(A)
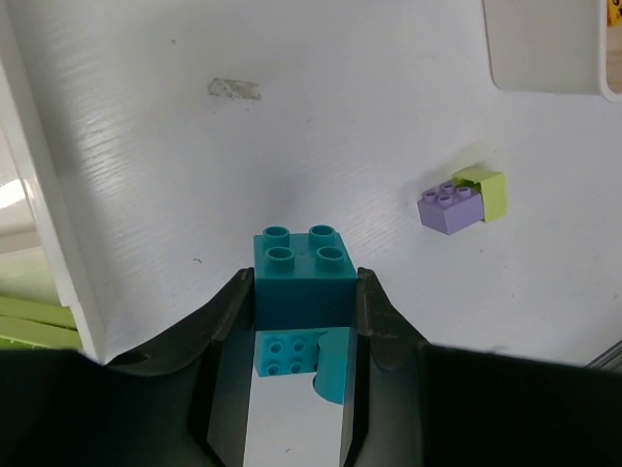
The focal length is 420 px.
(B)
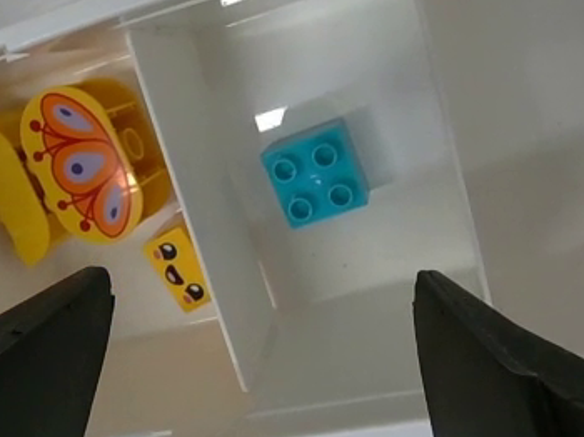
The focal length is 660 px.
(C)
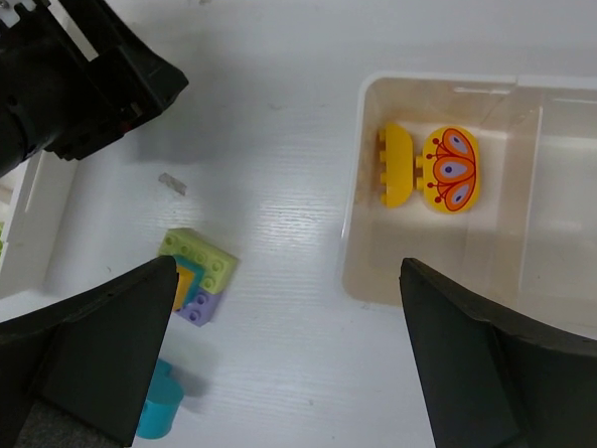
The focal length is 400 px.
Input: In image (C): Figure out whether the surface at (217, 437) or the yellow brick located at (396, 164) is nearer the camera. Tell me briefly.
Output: Pretty sure it's the yellow brick located at (396, 164).
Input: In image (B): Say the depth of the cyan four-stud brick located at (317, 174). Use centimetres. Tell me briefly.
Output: That's 24.3 cm.
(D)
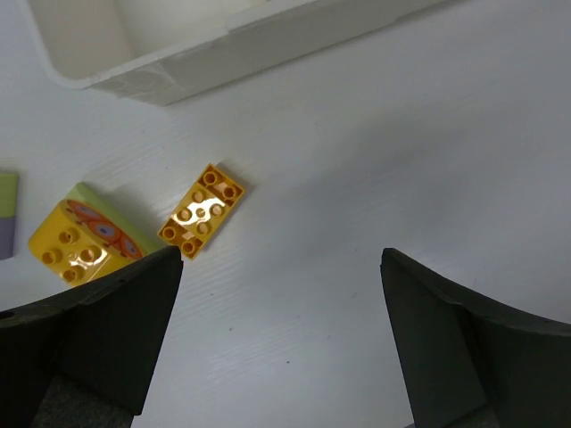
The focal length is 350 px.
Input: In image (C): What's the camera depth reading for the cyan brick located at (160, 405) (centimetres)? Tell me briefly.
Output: That's 30.9 cm.
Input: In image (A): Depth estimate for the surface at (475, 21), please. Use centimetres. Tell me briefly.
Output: Estimated at 28.5 cm.
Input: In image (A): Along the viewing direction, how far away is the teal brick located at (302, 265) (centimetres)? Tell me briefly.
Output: The teal brick located at (302, 265) sits about 13.7 cm away.
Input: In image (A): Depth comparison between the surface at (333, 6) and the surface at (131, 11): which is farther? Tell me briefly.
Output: The surface at (333, 6) is further.
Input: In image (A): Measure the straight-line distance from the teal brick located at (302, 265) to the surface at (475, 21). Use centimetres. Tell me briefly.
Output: They're about 24.3 cm apart.
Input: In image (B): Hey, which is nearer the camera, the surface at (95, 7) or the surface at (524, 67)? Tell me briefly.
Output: The surface at (95, 7) is nearer the lens.
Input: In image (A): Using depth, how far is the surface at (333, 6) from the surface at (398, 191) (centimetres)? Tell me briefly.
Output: approx 12.6 cm
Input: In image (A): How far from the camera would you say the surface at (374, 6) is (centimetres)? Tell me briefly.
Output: 25.8 cm.
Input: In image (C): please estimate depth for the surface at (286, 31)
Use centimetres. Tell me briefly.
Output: 33.6 cm or so.
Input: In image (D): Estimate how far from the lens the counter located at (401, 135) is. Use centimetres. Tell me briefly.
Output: Maybe 25.9 cm.
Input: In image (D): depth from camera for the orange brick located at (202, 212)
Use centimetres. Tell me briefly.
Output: The depth is 24.4 cm.
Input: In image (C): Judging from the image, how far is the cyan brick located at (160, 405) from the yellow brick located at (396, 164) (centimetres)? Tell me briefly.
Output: 25.8 cm
